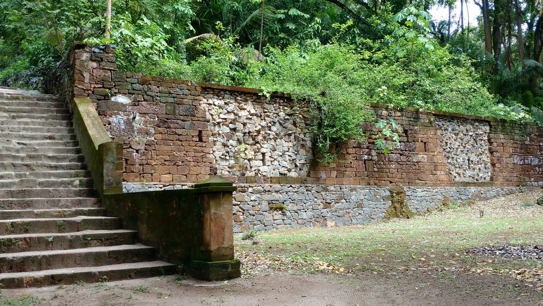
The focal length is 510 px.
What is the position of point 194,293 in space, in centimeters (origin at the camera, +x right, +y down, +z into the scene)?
(-75, 135, 496)

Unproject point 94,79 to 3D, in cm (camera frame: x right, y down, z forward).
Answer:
(-314, -131, 906)

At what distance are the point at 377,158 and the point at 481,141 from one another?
418cm

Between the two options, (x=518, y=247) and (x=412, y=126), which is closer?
(x=518, y=247)

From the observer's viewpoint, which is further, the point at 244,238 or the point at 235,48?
the point at 235,48

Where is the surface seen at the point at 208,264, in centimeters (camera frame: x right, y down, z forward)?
(-66, 116, 536)

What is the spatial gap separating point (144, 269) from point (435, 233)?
18.0ft

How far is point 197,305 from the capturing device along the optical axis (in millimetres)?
4569

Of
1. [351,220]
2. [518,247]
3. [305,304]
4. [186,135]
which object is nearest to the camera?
[305,304]

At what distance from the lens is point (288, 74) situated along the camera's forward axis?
459 inches

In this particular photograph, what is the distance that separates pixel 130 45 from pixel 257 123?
9.78ft

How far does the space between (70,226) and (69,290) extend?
4.81ft

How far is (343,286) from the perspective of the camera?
5293 mm

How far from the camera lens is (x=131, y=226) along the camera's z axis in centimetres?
651

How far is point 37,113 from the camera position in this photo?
9099 millimetres

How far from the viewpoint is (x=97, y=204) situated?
7.15 m

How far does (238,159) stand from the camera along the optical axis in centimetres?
1048

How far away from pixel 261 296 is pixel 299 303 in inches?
16.6

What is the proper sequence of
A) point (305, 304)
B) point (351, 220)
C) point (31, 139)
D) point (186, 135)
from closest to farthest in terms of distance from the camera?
point (305, 304) → point (31, 139) → point (186, 135) → point (351, 220)

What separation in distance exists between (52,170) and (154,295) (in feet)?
12.1

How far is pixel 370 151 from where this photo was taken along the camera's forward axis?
492 inches

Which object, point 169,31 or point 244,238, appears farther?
point 169,31

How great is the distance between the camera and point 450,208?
13.6 meters
